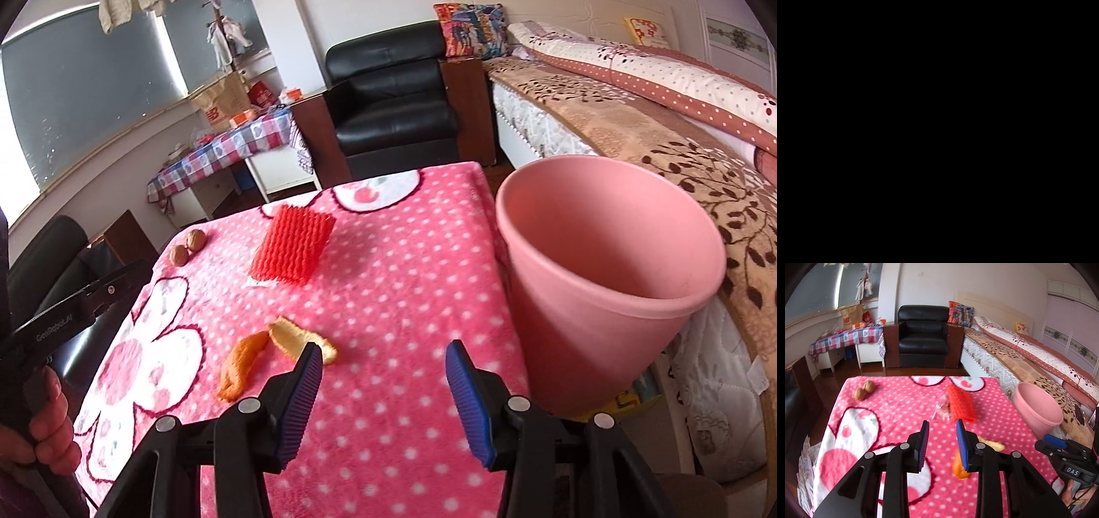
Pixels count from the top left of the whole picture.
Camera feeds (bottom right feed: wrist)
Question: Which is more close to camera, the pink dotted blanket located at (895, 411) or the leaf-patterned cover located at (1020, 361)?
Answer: the pink dotted blanket

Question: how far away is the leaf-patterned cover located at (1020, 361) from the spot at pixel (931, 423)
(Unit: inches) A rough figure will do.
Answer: 29 inches

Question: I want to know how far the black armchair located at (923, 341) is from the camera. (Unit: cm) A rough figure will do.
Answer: 126 centimetres

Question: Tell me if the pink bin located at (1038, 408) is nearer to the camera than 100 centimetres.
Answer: yes

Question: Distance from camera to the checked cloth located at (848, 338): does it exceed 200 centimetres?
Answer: no

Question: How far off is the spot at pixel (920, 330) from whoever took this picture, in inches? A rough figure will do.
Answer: 59 inches

